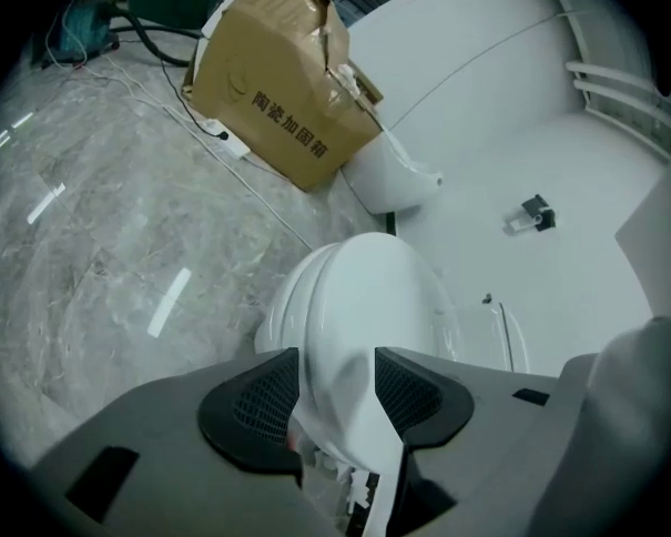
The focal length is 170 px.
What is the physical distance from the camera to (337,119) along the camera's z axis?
1.585 ft

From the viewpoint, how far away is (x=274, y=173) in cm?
67.5

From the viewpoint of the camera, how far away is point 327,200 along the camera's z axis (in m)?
0.919

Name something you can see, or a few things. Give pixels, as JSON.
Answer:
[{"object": "brown cardboard box", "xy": [277, 97]}, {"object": "lid", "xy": [366, 295]}]

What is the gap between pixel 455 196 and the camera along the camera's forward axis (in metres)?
1.101

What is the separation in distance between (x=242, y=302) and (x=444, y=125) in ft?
6.444

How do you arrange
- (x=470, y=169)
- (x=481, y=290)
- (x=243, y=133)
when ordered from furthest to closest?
1. (x=470, y=169)
2. (x=481, y=290)
3. (x=243, y=133)

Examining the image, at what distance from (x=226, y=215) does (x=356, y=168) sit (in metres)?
0.946

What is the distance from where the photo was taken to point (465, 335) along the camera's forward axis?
406 mm

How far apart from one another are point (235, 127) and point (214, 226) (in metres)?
0.457

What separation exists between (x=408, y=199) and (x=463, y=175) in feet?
2.225

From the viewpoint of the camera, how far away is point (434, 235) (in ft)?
3.523

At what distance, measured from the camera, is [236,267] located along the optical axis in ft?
1.524

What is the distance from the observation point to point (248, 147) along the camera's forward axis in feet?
1.899

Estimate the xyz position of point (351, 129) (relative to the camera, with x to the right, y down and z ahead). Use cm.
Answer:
(5.6, -51.3, 51.2)

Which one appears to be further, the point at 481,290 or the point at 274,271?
the point at 481,290

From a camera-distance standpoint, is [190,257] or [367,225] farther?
[367,225]

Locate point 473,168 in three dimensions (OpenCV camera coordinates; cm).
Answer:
(120.9, -88.5, 109.3)
